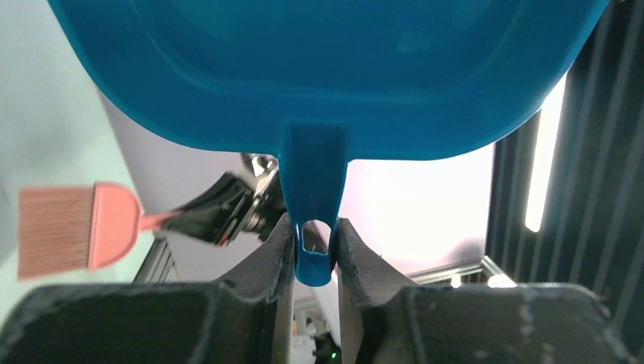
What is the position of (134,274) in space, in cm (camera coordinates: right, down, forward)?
(-37.7, 18.6, 65.4)

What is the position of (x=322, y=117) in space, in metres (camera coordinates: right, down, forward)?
(0.000, -0.019, 0.097)

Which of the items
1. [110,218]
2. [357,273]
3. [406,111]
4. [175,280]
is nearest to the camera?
[357,273]

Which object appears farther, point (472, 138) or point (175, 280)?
point (175, 280)

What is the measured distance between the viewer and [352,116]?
99 millimetres

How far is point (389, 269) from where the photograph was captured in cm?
8.3

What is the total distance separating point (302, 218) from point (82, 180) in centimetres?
57.9

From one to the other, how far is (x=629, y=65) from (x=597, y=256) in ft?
3.091

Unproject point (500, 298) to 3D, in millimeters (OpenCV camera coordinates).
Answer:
(18, 12, 33)

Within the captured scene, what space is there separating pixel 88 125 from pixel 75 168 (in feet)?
0.339

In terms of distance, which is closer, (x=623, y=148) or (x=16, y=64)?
(x=16, y=64)

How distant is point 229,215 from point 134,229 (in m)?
0.124

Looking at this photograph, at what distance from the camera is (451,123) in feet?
0.312

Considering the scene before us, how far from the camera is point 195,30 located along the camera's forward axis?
10.0 cm

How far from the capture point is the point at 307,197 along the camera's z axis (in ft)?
0.343

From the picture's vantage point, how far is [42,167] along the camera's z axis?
451 mm

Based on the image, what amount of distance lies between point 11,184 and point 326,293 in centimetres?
47.6

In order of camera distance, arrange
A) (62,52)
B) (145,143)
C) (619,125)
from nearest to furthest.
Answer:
(62,52), (145,143), (619,125)

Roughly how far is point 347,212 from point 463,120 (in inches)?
32.91

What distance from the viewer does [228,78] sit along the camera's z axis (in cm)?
10.7

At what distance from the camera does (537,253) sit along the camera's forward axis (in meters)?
2.064

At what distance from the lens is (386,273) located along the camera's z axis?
3.15 inches

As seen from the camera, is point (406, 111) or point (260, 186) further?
point (260, 186)
